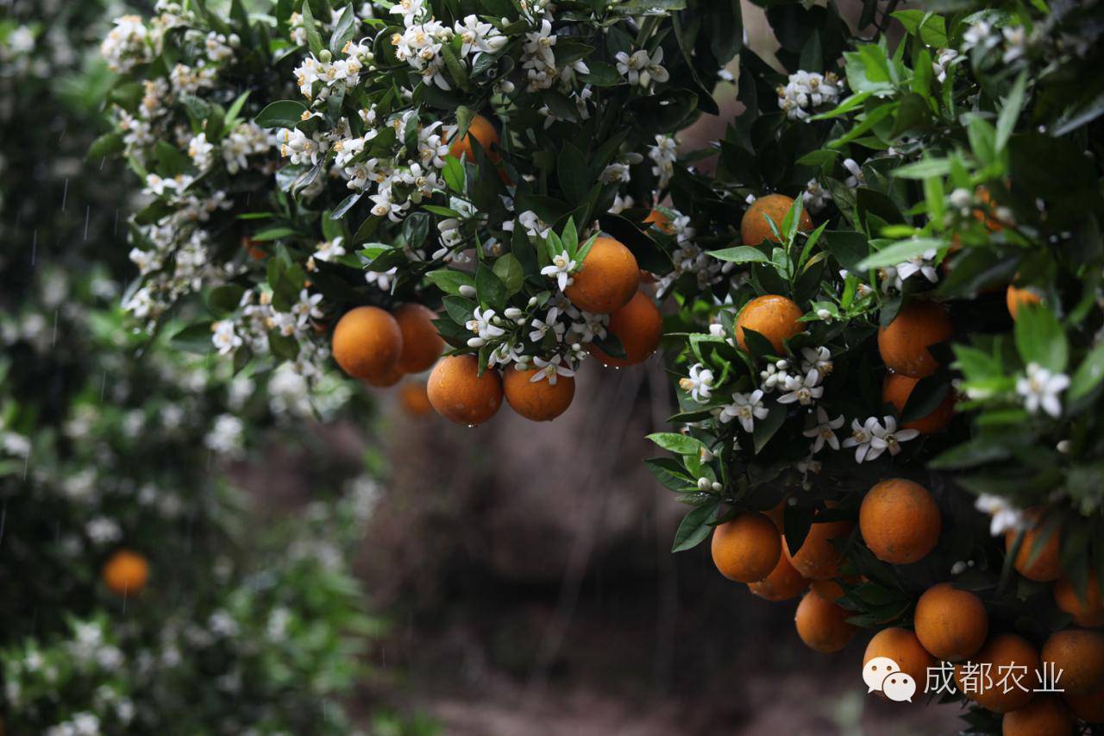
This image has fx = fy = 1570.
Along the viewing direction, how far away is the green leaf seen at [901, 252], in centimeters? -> About 117.1 centimeters.
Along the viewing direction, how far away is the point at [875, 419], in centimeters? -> About 133.9 centimeters.
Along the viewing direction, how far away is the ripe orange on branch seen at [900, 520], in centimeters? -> About 131.4 centimeters.
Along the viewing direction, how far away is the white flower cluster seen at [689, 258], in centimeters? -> About 152.6 centimeters.
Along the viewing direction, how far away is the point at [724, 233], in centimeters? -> About 155.3 centimeters.
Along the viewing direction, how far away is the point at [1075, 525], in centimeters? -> About 114.7 centimeters.
